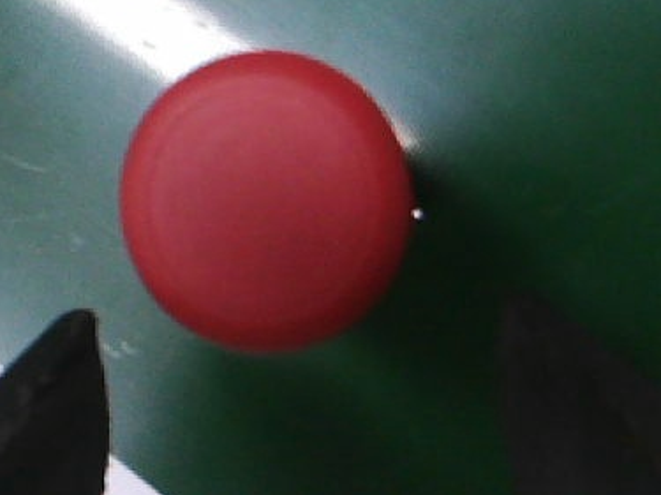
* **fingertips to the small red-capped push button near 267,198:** 0.025 m
